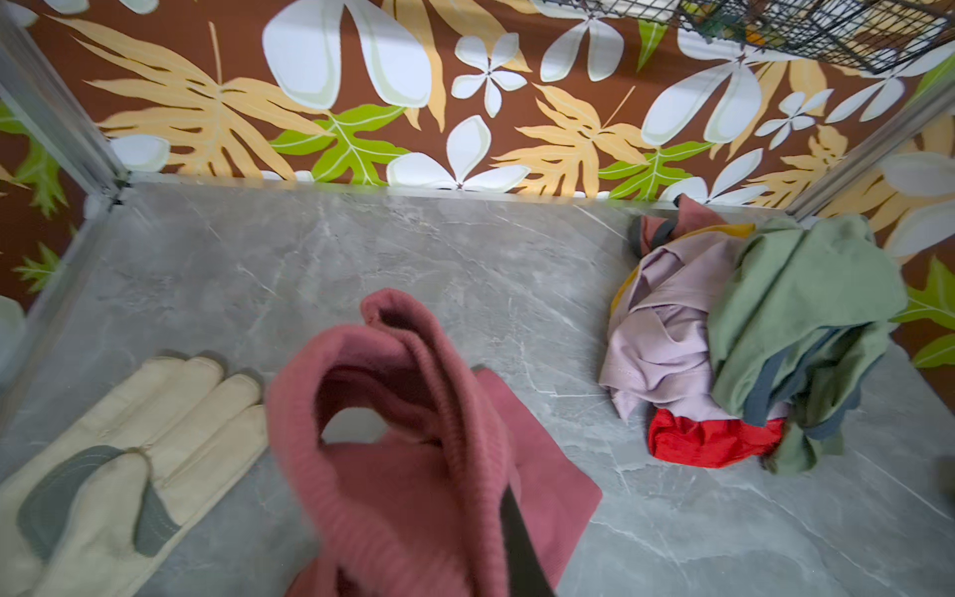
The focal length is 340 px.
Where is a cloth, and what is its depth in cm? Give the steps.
Location: (711, 444)
Edges: (648, 435), (776, 446)
Span in the image = √((776 - 648)² + (446 - 435)²) = 128 px
True span ≈ 14.2 cm
Depth = focal length · true span / span in the image = 340 · 14.2 / 128 = 37.7 cm
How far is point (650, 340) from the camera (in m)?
0.36
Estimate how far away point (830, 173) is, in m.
0.65
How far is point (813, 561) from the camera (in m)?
0.35
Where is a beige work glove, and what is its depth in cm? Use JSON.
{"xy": [101, 508], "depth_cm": 24.9}
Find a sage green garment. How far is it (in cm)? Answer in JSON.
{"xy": [813, 280], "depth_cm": 31.8}
